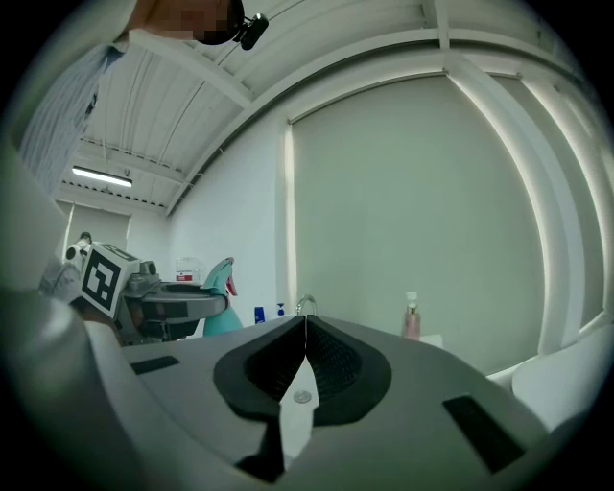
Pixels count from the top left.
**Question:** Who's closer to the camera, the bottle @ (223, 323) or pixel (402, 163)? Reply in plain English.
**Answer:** The bottle @ (223, 323), it seems.

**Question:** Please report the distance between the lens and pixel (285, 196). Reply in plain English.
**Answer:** The depth is 995 millimeters.

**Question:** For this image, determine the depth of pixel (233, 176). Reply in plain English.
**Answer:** The depth is 1280 millimeters.

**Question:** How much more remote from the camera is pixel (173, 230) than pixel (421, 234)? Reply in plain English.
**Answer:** That's about 2142 millimeters.

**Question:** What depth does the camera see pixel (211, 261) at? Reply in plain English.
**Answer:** Estimated at 1290 millimeters.

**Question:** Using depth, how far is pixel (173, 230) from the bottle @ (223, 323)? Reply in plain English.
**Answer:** It comes to 4027 millimeters.

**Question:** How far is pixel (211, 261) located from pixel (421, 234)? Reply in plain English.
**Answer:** That's roughly 1674 millimeters.

